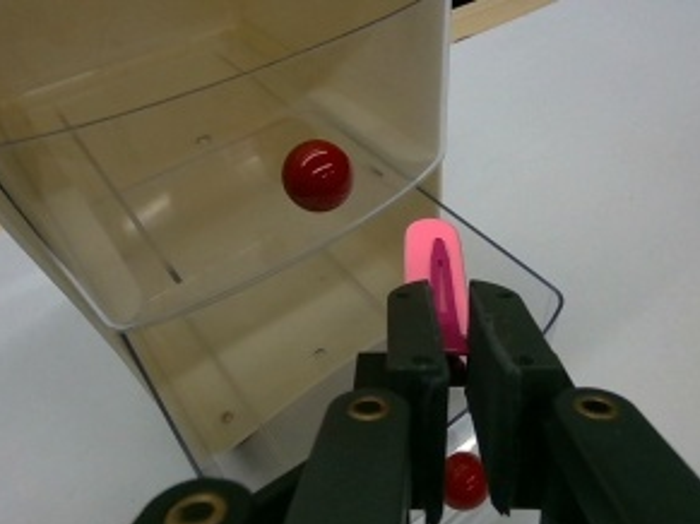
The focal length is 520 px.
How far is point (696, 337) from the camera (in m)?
0.256
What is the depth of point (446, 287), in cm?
12.1
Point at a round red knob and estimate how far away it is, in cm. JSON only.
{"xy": [316, 167], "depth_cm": 12.3}
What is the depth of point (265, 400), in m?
0.227
